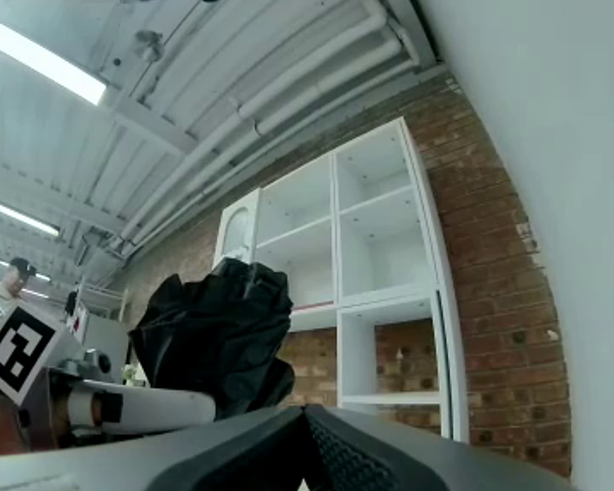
The distance from the camera to the spot at pixel (180,106) comes out to 1.91 m.
The distance from the spot at pixel (397,60) to the spot at pixel (277,262) is 1.25 m.
Measured from the camera, the spot at pixel (348,53) is 1.31 m away.
The z-distance from the camera to the spot at pixel (77,245) is 3.84 m.
The spot at pixel (397,60) lies at roughly 1.24 m from the camera.
The spot at pixel (277,262) lies at roughly 1.19 m from the camera.
